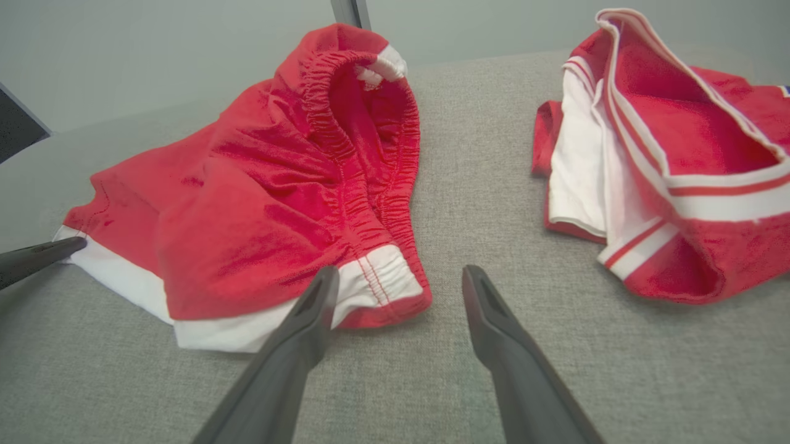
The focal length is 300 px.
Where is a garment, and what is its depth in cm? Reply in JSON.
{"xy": [264, 201], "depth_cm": 13.0}
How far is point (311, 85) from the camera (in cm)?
16.4
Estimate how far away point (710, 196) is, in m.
0.103
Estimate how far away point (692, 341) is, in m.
0.119
